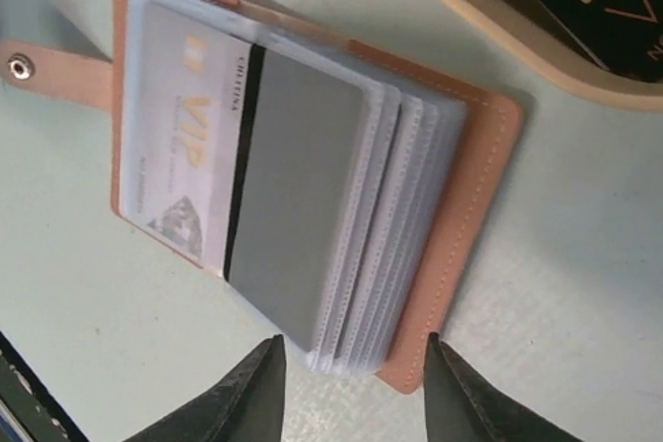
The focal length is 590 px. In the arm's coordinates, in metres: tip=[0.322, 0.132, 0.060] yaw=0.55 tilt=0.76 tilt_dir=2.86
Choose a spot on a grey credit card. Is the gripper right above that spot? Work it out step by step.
Grey credit card: pixel (302, 195)
Where the gripper would land: (431, 295)
Offset right in the image ≈ -0.036 m
Offset up in the image ≈ 0.031 m
Image right, in the arm's axes = (cos(yaw), sin(yaw)) = (cos(0.55), sin(0.55)) = (0.853, 0.523)
Image up, in the arm's axes = (-sin(yaw), cos(yaw)) = (-0.523, 0.853)
Move = offset right × image right + offset up × image up = -0.036 × (0.853, 0.523) + 0.031 × (-0.523, 0.853) = (-0.047, 0.008) m
Target = tip + move = (0.322, 0.132) + (-0.047, 0.008) = (0.275, 0.140) m
Length of the move = √((-0.047)² + 0.008²) = 0.048 m
Lined up (within 0.02 m)? 0.048 ≥ 0.02, so no
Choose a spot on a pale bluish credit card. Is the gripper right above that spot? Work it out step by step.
Pale bluish credit card: pixel (175, 126)
Where the gripper would land: (431, 295)
Offset right in the image ≈ -0.103 m
Offset up in the image ≈ 0.046 m
Image right, in the arm's axes = (cos(yaw), sin(yaw)) = (cos(0.55), sin(0.55)) = (0.853, 0.523)
Image up, in the arm's axes = (-sin(yaw), cos(yaw)) = (-0.523, 0.853)
Move = offset right × image right + offset up × image up = -0.103 × (0.853, 0.523) + 0.046 × (-0.523, 0.853) = (-0.112, -0.015) m
Target = tip + move = (0.322, 0.132) + (-0.112, -0.015) = (0.210, 0.117) m
Length of the move = √((-0.112)² + (-0.015)²) = 0.113 m
Lined up (within 0.02 m)? 0.113 ≥ 0.02, so no
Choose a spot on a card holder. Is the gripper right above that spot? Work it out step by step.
Card holder: pixel (465, 188)
Where the gripper would land: (431, 295)
Offset right in the image ≈ 0.010 m
Offset up in the image ≈ 0.035 m
Image right, in the arm's axes = (cos(yaw), sin(yaw)) = (cos(0.55), sin(0.55)) = (0.853, 0.523)
Image up, in the arm's axes = (-sin(yaw), cos(yaw)) = (-0.523, 0.853)
Move = offset right × image right + offset up × image up = 0.010 × (0.853, 0.523) + 0.035 × (-0.523, 0.853) = (-0.010, 0.035) m
Target = tip + move = (0.322, 0.132) + (-0.010, 0.035) = (0.312, 0.167) m
Length of the move = √((-0.010)² + 0.035²) = 0.036 m
Lined up (within 0.02 m)? 0.036 ≥ 0.02, so no
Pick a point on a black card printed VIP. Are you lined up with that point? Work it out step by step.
Black card printed VIP: pixel (650, 3)
Where the gripper would land: (431, 295)
Offset right in the image ≈ 0.053 m
Offset up in the image ≈ 0.080 m
Image right, in the arm's axes = (cos(yaw), sin(yaw)) = (cos(0.55), sin(0.55)) = (0.853, 0.523)
Image up, in the arm's axes = (-sin(yaw), cos(yaw)) = (-0.523, 0.853)
Move = offset right × image right + offset up × image up = 0.053 × (0.853, 0.523) + 0.080 × (-0.523, 0.853) = (0.003, 0.096) m
Target = tip + move = (0.322, 0.132) + (0.003, 0.096) = (0.325, 0.228) m
Length of the move = √(0.003² + 0.096²) = 0.096 m
Lined up (within 0.02 m)? 0.096 ≥ 0.02, so no
